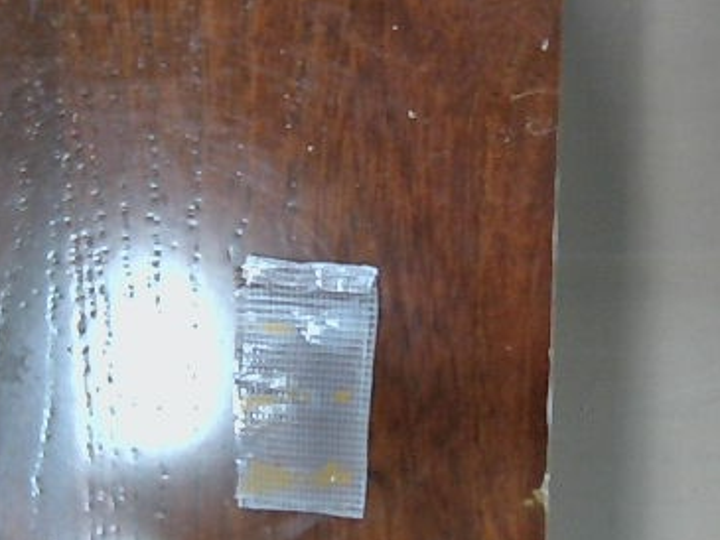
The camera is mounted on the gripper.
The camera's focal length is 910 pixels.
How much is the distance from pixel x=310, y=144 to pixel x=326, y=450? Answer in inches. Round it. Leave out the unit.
3

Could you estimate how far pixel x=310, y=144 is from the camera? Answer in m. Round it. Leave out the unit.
0.21

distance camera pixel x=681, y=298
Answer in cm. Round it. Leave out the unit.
40

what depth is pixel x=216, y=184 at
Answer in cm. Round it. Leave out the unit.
21

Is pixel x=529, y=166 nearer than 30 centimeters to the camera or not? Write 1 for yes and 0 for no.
1

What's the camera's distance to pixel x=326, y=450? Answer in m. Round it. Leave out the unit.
0.21

